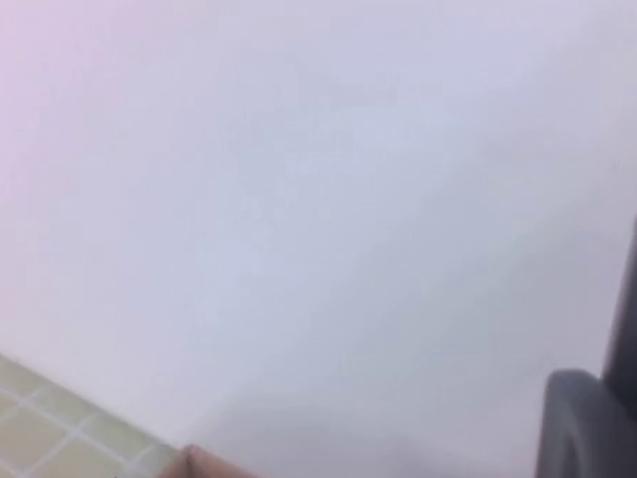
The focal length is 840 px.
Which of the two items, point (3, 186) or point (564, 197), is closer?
point (564, 197)

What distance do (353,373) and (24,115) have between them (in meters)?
0.25

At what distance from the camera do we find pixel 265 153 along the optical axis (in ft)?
1.32

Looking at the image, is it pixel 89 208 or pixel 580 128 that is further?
pixel 89 208

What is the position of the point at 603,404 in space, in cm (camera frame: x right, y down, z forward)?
(3.6, 2.1, 10.7)

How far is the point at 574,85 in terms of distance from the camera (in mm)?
301

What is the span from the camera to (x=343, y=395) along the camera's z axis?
437 millimetres

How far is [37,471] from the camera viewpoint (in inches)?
24.49

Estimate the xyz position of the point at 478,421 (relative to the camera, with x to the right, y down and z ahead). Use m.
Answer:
(0.074, 0.084, 0.388)

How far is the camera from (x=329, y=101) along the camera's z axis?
0.37 metres

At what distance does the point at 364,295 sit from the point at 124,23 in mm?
179

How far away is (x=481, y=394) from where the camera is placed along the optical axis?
1.250 ft

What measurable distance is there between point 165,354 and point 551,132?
0.972ft

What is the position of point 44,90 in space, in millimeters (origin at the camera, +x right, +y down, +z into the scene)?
(-155, -84, 484)

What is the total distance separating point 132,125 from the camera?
451 mm

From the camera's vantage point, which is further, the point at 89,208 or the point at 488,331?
the point at 89,208

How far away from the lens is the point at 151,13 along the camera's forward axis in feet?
1.34

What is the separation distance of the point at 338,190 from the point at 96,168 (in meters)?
0.17

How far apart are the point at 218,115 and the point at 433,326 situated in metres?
0.14

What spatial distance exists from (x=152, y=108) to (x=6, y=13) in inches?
4.44

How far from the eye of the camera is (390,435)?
1.407ft
